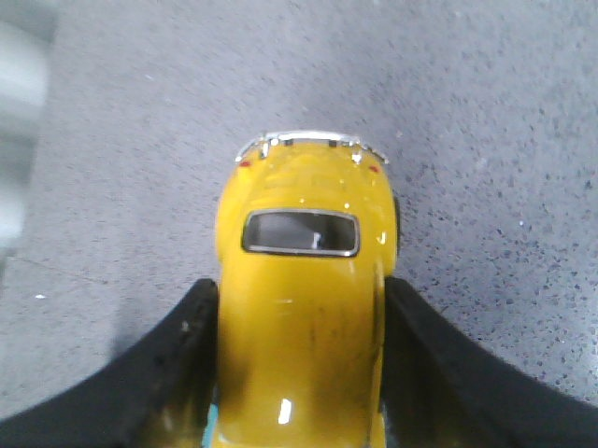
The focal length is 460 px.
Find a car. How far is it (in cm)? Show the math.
Position in the image: (306, 221)
Opposite edges: (219, 287), (384, 291)
Span in the image = √((384 - 219)² + (291 - 287)²) = 165 px
Actual span ≈ 3.6 cm
Distance = focal length · actual span / span in the image = 460 · 3.6 / 165 = 10.0 cm
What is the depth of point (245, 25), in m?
0.330
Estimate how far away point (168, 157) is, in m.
0.345
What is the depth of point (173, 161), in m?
0.343
